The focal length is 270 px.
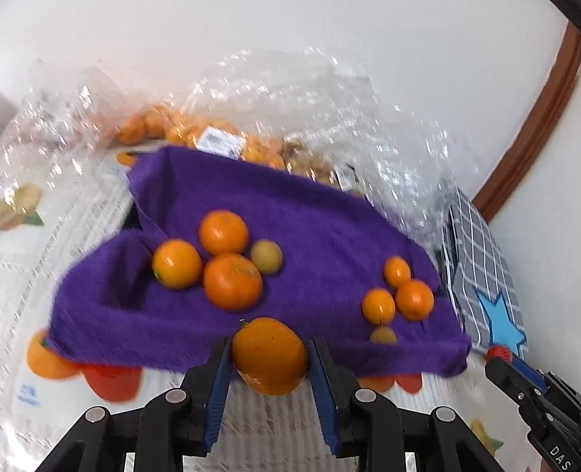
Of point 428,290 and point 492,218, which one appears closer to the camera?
point 428,290

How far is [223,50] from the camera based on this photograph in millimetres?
343

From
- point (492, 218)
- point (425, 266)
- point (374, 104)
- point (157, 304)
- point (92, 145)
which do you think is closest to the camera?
point (157, 304)

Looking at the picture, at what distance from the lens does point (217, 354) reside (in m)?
0.097

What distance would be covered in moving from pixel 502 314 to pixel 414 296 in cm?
26.9

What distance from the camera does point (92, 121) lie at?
0.225 meters

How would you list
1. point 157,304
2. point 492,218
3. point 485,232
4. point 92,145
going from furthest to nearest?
point 492,218, point 485,232, point 92,145, point 157,304

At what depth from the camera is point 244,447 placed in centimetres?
12.6

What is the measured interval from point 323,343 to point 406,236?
0.273 m

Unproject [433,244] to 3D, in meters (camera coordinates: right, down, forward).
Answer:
(0.194, 0.006, 0.334)

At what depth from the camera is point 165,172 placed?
9.51 inches

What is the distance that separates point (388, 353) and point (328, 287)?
8.7cm

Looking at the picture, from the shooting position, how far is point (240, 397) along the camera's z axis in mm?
151

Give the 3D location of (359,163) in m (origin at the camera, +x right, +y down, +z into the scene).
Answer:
(0.097, -0.103, 0.366)

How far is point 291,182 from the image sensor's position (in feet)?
1.036

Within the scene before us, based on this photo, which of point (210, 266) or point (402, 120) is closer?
point (210, 266)

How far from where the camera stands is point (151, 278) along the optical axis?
179 mm

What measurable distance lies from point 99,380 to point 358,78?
51.6 centimetres

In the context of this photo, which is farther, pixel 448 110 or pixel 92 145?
pixel 448 110

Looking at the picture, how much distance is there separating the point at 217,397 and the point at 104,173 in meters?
0.281

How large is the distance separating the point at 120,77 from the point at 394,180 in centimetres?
46.0

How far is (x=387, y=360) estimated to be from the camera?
190 millimetres

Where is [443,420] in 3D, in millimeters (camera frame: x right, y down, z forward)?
(47, 52, 58)
